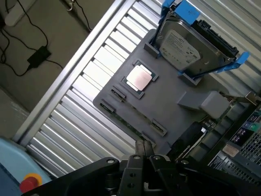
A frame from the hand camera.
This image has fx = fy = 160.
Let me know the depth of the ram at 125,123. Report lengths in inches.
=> About 13.4 in.
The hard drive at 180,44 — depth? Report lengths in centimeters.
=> About 23.5 cm.
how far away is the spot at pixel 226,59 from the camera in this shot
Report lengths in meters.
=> About 0.193 m.
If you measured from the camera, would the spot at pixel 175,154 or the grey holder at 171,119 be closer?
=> The spot at pixel 175,154.
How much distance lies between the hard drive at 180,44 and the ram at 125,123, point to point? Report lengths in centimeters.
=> About 18.8 cm.
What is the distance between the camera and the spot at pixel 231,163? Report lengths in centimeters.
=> About 31.1 cm.
